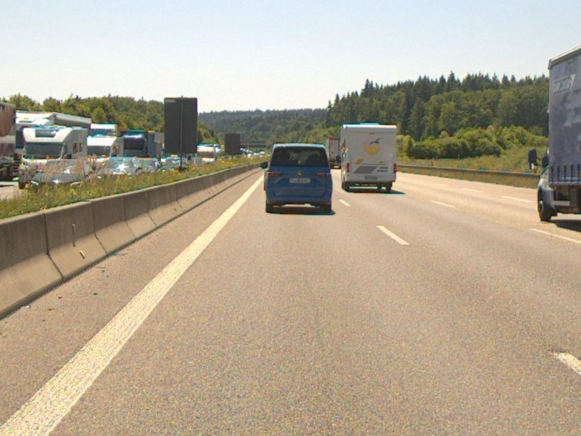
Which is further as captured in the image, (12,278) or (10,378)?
(12,278)

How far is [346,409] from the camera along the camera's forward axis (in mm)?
7292

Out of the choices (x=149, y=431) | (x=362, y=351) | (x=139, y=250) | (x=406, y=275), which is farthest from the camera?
(x=139, y=250)

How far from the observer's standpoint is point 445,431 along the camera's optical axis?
265 inches

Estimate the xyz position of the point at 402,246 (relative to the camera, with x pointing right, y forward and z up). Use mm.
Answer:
(1981, 20951, -473)

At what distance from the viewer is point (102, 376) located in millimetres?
8303

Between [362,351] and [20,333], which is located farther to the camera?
[20,333]

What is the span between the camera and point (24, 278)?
1225cm

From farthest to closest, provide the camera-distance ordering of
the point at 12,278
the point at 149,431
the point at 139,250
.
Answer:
the point at 139,250
the point at 12,278
the point at 149,431

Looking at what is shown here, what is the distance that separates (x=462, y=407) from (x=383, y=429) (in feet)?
2.61

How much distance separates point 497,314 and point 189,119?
3360 cm

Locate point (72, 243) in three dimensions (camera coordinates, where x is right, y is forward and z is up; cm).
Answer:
(-281, 1531, -30)

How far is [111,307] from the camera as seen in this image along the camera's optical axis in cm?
1199

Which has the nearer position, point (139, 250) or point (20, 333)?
point (20, 333)

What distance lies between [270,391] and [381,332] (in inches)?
114

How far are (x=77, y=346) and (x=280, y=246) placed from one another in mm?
11008

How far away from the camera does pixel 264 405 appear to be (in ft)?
24.2

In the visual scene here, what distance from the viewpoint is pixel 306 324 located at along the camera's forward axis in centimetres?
1090

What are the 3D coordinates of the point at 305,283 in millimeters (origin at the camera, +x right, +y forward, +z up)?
(179, 14381, -755)

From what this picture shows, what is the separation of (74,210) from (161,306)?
3980mm

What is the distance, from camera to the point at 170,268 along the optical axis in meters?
16.1

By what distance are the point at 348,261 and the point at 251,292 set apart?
418 cm

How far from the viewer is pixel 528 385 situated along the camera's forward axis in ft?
26.6
